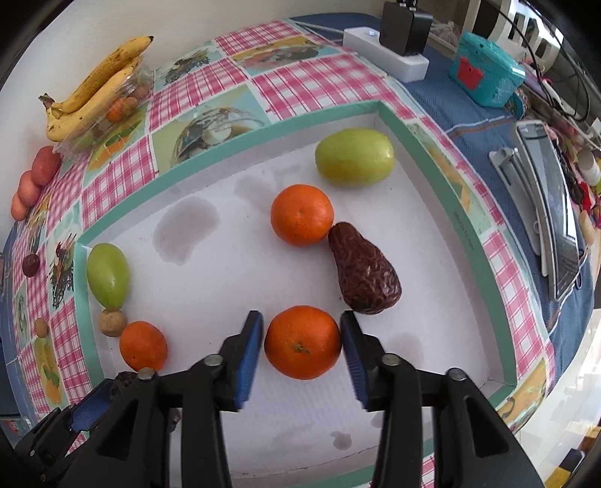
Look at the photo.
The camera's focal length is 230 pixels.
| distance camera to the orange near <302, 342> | 4.0 in |
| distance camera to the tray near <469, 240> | 4.6 in |
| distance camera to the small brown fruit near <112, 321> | 5.0 in |
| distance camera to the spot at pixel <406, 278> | 5.3 in |
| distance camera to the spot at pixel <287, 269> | 5.6 in |
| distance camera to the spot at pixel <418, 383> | 2.4 in |
